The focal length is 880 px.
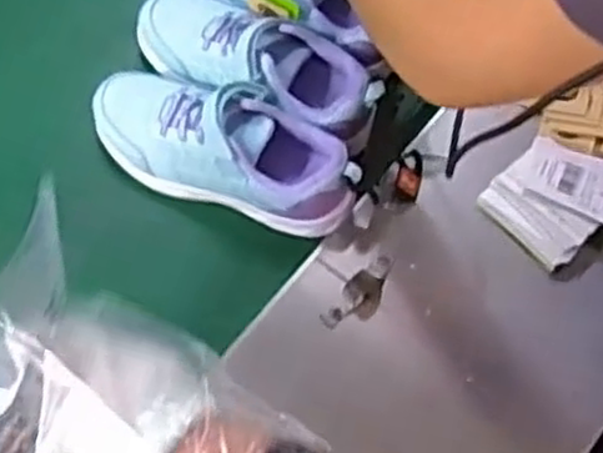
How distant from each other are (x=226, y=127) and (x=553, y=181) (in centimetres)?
25.9

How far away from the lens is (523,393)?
68.7 centimetres

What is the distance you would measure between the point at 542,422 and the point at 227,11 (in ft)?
1.356

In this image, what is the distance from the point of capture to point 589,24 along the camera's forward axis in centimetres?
39.8

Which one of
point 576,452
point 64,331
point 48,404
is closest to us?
point 48,404

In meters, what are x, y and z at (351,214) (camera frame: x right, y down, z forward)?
(0.040, -0.010, 0.727)

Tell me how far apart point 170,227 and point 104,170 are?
3.40 inches

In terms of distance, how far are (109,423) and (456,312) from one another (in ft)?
1.304

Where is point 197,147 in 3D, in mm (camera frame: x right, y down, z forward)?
(-83, -63, 700)

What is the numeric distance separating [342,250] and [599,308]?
19.9cm

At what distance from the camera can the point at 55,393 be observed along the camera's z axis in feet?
1.267

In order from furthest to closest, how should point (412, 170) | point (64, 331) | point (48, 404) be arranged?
point (412, 170) > point (64, 331) > point (48, 404)

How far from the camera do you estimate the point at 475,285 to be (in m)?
0.732

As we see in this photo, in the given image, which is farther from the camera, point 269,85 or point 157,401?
point 269,85

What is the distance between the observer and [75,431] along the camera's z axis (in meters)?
0.381

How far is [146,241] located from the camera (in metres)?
0.808

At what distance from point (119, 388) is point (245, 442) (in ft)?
0.212

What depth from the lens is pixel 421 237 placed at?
0.747 meters

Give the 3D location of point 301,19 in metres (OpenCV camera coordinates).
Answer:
(0.000, -0.177, 0.753)

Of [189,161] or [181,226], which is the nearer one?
[189,161]

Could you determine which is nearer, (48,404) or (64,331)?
(48,404)

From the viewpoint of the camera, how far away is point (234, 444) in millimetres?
403

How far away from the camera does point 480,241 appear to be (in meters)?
0.745
